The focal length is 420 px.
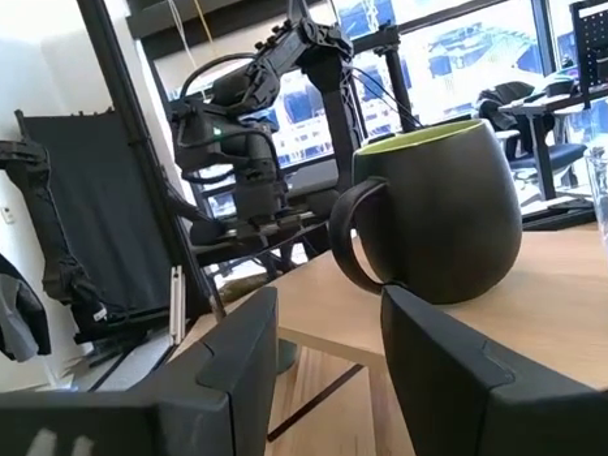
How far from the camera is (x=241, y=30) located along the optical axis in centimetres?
335.3

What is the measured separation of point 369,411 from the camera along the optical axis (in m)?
0.406

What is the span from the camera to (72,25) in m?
3.185

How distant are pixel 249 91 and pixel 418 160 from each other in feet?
0.935

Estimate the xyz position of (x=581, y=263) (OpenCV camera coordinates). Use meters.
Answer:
(0.181, 0.023, 0.277)

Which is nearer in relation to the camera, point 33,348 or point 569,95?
point 569,95

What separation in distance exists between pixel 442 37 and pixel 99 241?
3.009 meters

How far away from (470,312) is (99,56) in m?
0.718

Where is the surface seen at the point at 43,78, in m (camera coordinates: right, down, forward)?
(-2.036, -1.166, 3.234)

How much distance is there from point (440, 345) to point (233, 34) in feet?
12.111

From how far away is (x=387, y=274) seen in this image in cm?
27.0

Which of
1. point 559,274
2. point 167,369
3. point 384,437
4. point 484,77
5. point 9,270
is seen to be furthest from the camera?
point 484,77

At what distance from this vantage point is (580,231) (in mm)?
329

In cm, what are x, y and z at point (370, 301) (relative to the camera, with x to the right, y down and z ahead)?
(4.8, 5.4, 30.9)

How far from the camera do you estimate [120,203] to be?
314.6 cm

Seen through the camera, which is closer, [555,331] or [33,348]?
[555,331]

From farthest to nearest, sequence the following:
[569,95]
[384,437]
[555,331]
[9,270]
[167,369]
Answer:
[9,270], [569,95], [384,437], [555,331], [167,369]

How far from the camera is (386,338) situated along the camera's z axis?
0.101 metres

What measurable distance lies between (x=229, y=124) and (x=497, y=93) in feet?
10.644

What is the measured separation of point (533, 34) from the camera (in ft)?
10.672

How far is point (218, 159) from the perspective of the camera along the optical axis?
0.464 m

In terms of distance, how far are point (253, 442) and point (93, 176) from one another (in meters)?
3.401

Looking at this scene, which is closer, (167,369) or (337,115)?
(167,369)
